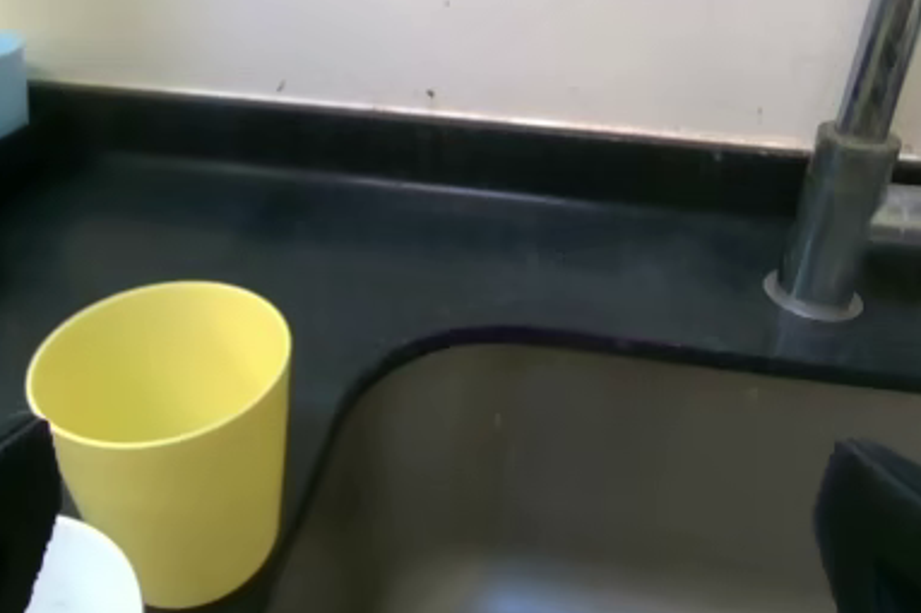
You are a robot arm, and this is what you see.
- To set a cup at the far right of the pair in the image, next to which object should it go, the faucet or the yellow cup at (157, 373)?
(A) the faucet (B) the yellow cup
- (A) the faucet
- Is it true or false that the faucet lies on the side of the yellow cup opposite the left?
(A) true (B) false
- (A) true
